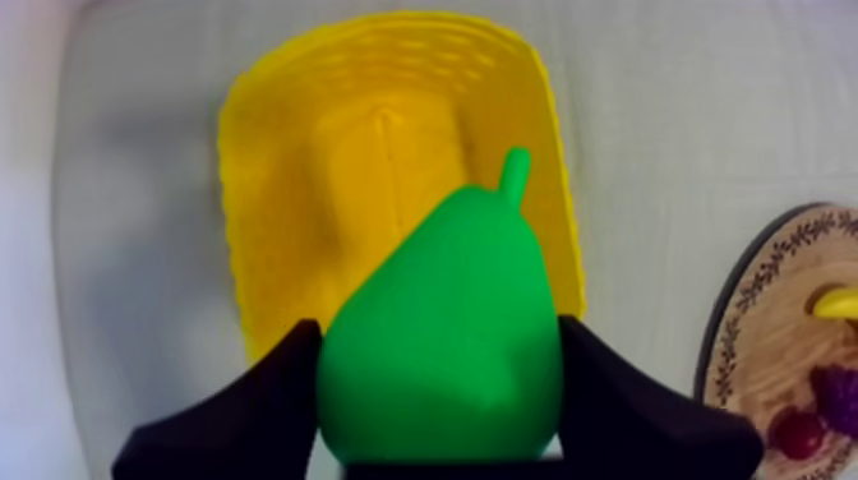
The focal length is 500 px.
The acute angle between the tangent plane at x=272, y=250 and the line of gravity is 8°.
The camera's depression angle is 88°.
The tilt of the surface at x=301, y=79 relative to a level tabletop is 86°.
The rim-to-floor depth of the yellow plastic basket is 109mm.
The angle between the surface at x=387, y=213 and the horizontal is 3°.
